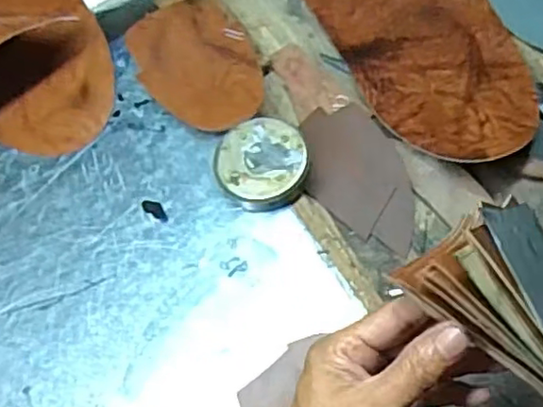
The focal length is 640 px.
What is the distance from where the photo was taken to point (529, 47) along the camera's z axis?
597mm

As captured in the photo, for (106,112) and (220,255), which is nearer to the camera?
(220,255)

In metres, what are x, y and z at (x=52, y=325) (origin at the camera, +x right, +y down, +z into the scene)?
(-0.174, 0.097, 0.505)

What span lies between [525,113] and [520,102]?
0.016 metres

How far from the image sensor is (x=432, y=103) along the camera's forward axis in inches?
22.30

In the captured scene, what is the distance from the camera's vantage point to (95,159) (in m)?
0.567

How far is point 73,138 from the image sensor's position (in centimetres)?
57.7

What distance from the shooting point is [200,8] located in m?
0.623

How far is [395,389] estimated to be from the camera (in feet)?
1.003

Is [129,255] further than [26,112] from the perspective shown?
No

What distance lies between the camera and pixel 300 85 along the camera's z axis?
60.6cm

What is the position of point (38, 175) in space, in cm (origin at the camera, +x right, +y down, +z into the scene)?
(-20.7, -2.5, 56.7)

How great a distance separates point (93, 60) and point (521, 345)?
1.491 ft

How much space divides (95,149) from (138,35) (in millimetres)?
120

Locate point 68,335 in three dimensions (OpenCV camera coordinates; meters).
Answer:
(-0.160, 0.104, 0.501)

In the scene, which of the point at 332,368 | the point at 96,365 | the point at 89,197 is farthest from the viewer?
the point at 89,197

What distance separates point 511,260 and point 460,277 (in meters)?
0.039

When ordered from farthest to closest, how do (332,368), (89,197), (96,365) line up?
1. (89,197)
2. (96,365)
3. (332,368)

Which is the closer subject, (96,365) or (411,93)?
(96,365)

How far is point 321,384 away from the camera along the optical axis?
0.319 meters

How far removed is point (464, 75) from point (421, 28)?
6.9 centimetres

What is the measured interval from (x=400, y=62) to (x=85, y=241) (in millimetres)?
327

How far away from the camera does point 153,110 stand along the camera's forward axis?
58.4cm
